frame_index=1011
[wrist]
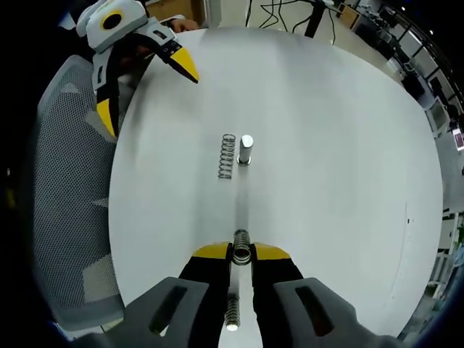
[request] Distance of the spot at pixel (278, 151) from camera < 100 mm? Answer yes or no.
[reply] no
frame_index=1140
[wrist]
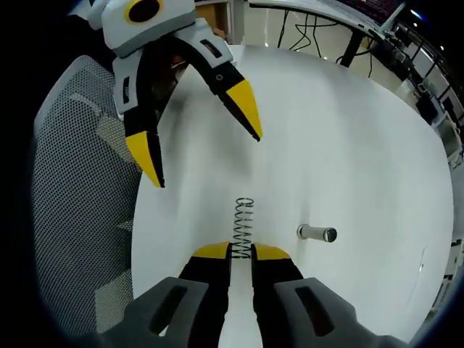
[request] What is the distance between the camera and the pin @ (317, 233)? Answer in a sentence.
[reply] In this image, the depth of the pin @ (317, 233) is roughly 109 mm.
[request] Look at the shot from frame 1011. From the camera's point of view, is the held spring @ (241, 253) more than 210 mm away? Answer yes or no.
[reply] no
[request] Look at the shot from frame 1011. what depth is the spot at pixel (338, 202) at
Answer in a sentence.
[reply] The distance between the lens and the spot at pixel (338, 202) is 175 mm.
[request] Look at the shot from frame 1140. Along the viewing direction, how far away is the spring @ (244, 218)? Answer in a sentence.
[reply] In camera coordinates, the spring @ (244, 218) has a depth of 156 mm.
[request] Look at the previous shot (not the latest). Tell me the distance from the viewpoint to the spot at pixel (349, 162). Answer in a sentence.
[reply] The camera depth at the spot at pixel (349, 162) is 186 mm.
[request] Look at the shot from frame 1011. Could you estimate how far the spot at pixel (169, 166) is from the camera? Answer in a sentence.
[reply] The range from the camera to the spot at pixel (169, 166) is 182 mm.
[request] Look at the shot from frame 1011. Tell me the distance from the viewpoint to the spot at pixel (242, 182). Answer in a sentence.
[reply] Measured from the camera, the spot at pixel (242, 182) is 179 mm away.
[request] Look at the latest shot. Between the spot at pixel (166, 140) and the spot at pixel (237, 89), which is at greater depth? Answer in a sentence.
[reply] Looking at the spot at pixel (166, 140) and the spot at pixel (237, 89), the one further back is the spot at pixel (166, 140).
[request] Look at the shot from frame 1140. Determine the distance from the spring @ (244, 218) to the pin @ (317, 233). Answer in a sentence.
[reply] The direct distance between the spring @ (244, 218) and the pin @ (317, 233) works out to 75 mm.
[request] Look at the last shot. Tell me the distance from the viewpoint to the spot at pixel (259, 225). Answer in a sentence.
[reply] Along the camera's viewing axis, the spot at pixel (259, 225) is 155 mm out.
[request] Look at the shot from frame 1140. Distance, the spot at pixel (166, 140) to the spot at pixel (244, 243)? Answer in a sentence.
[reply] The real-world distance between the spot at pixel (166, 140) and the spot at pixel (244, 243) is approximately 163 mm.
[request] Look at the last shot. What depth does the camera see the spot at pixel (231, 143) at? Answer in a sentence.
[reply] Relative to the camera, the spot at pixel (231, 143) sits at a depth of 183 mm.
